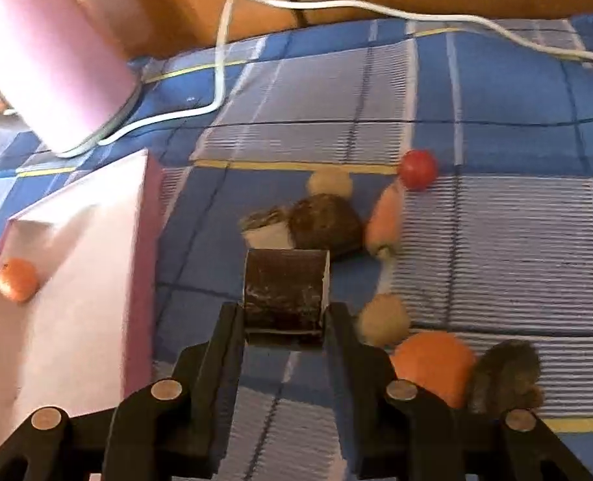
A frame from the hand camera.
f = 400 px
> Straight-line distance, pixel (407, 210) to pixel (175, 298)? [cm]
15.9 centimetres
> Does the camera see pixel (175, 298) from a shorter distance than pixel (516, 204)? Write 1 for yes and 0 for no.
0
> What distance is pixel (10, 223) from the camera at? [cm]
33.4 centimetres
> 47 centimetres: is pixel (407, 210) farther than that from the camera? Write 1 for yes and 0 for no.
0
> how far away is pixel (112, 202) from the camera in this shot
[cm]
32.7 centimetres
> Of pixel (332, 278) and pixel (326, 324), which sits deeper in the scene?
Pixel (332, 278)
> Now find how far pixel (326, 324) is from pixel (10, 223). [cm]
37.4 centimetres
